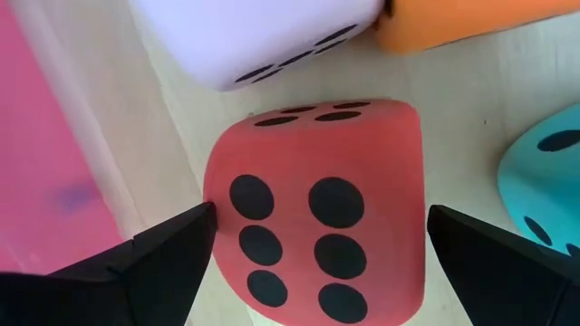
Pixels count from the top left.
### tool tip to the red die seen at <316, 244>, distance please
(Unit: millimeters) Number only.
12

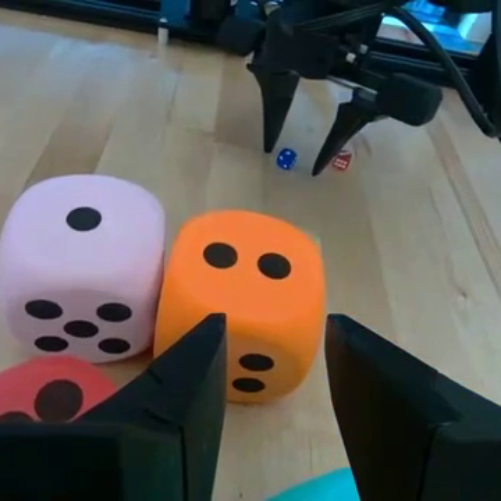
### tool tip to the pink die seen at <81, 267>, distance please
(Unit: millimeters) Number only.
132

